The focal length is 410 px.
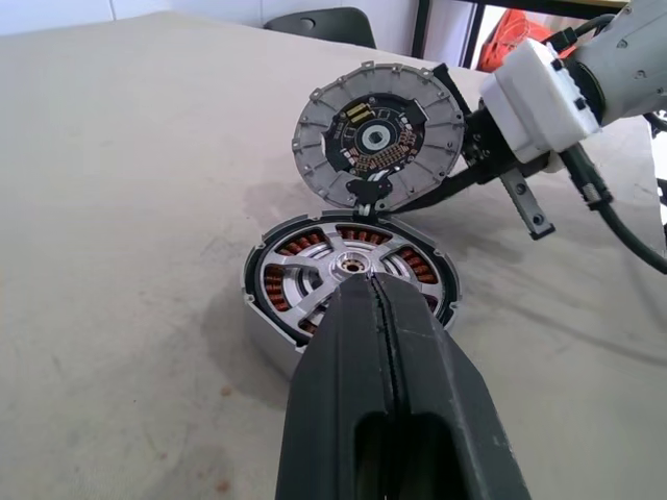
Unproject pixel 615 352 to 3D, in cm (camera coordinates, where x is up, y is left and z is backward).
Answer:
(-4.8, -13.1, -19.0)

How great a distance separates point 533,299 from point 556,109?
0.095m

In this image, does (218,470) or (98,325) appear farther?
(98,325)

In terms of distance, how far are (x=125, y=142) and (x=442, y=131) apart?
251 millimetres

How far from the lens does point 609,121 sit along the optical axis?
212 millimetres

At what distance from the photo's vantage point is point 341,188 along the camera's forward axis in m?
0.225

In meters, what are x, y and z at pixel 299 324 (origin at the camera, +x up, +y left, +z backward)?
(-0.028, 0.014, -0.159)

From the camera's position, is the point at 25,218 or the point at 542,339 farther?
the point at 25,218

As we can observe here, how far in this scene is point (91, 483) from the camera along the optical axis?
13.2cm

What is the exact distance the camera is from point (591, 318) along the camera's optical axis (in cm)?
20.7

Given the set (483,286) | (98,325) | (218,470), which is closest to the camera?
(218,470)

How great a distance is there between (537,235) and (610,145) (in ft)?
0.808

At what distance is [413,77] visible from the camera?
0.681 ft

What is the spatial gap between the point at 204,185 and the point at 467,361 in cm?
24.8

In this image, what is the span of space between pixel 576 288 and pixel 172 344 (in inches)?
8.26

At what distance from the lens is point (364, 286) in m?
0.088

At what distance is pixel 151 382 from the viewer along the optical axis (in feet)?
0.533

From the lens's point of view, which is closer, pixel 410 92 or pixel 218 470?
pixel 218 470

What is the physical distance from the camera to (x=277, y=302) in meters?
0.170

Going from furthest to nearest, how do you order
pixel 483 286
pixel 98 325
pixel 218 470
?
1. pixel 483 286
2. pixel 98 325
3. pixel 218 470

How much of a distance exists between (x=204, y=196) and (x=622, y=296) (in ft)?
0.835

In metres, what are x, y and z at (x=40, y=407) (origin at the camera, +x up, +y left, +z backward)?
(-0.059, 0.110, -0.151)

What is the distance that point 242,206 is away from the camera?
0.860 feet
